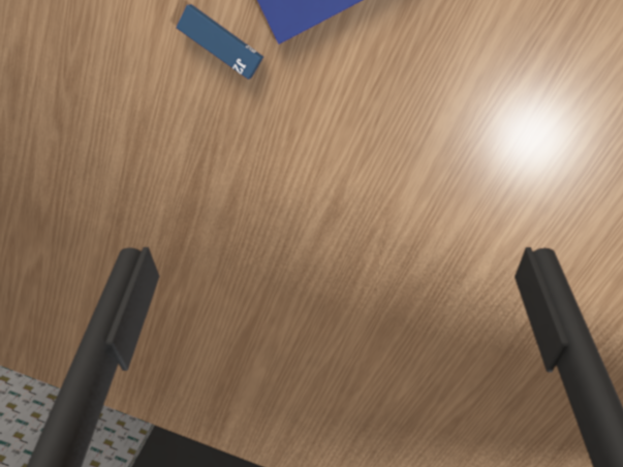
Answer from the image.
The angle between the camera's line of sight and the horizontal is 63 degrees.
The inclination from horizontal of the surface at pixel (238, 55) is 0 degrees.
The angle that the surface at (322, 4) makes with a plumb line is 90 degrees.
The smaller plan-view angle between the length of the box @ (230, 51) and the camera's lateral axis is 34 degrees.
